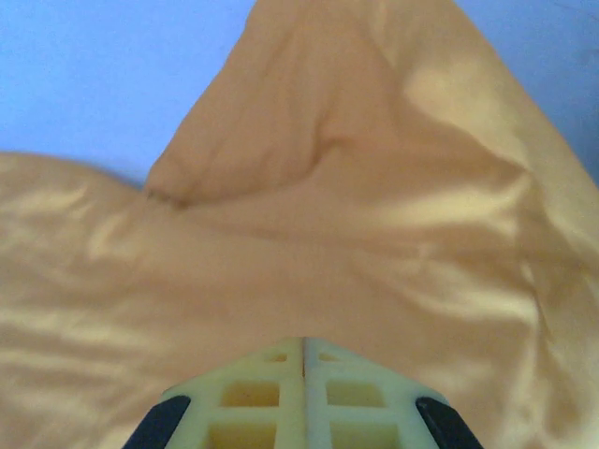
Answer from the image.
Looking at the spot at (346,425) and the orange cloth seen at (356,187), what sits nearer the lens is the spot at (346,425).
